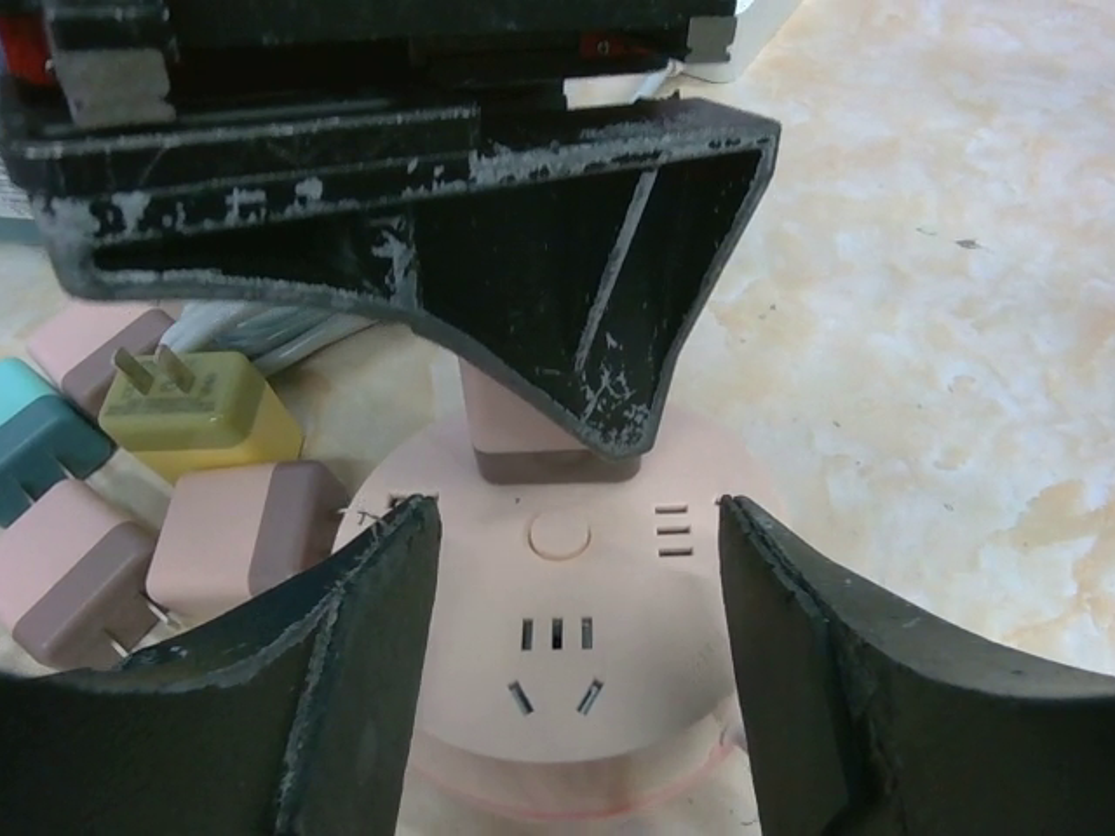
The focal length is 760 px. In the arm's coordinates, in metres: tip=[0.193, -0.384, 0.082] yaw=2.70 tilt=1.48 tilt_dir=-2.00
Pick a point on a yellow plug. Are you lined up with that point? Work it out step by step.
Yellow plug: at (192, 413)
Where the gripper would land if lowered vertically: (591, 564)
Offset right in the picture: about -0.110 m
Offset up in the picture: about 0.050 m
Picture right, in the arm's axes = (cos(yaw), sin(yaw)) = (cos(2.70), sin(2.70)) = (-0.904, 0.427)
Picture up, in the arm's axes = (-sin(yaw), cos(yaw)) = (-0.427, -0.904)
Move = offset right * picture right + offset up * picture up = -0.110 * (-0.904, 0.427) + 0.050 * (-0.427, -0.904) = (0.078, -0.092) m
Target = tip + move = (0.193, -0.384) + (0.078, -0.092) = (0.271, -0.476) m
Distance to move = sqrt(0.078^2 + (-0.092)^2) = 0.121 m
Lined up (within 0.02 m)? 0.121 >= 0.02, so no
